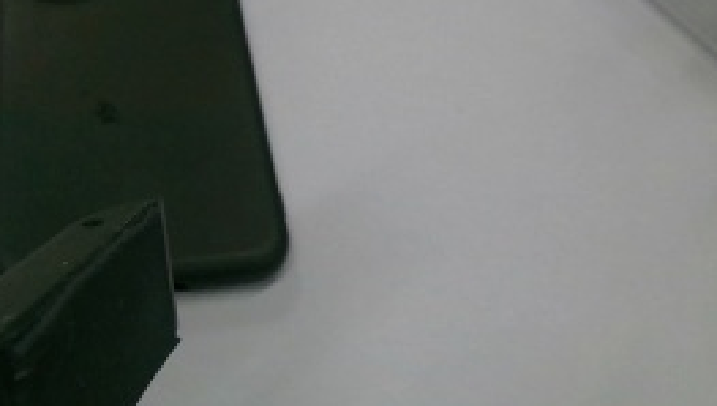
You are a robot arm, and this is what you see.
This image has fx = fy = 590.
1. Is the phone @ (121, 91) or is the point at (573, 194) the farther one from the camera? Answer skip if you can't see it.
point at (573, 194)
